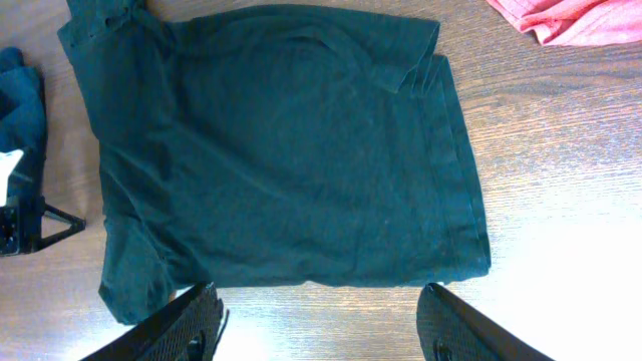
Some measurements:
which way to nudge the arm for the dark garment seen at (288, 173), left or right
left
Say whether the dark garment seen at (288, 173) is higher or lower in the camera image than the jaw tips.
higher
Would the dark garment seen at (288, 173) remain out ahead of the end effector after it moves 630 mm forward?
no
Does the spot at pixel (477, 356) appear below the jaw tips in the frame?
yes
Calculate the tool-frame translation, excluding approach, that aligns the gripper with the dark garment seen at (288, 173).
left: 34 mm and down: 70 mm
